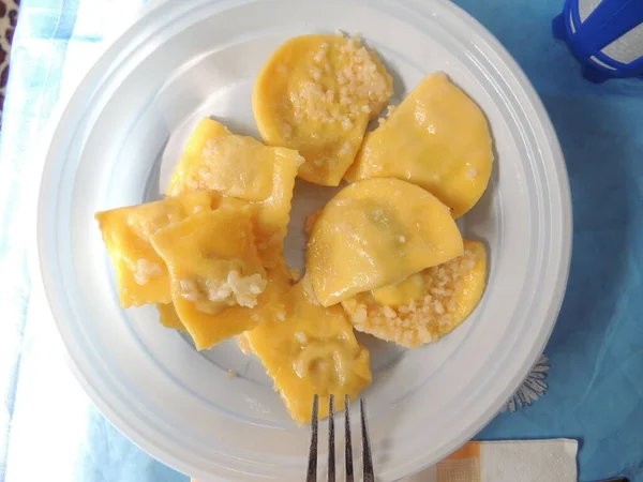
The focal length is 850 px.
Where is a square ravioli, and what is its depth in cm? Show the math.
Pixel: (242, 179)
Endpoints: (192, 135), (287, 220)
Size in pixels = sqrt((287 - 192)^2 + (220 - 135)^2) = 127 px
True size ≈ 5.1 cm
Depth = focal length * true size / size in pixels = 850 * 5.1 / 127 = 34.1 cm
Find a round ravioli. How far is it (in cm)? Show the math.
Pixel: (377, 238)
Endpoints: (307, 266), (449, 210)
Size in pixels = sqrt((449 - 307)^2 + (266 - 210)^2) = 153 px
True size ≈ 6.1 cm
Depth = focal length * true size / size in pixels = 850 * 6.1 / 153 = 33.9 cm
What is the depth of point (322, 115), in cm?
34.6
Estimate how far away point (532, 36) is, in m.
0.356
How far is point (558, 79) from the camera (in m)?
0.355
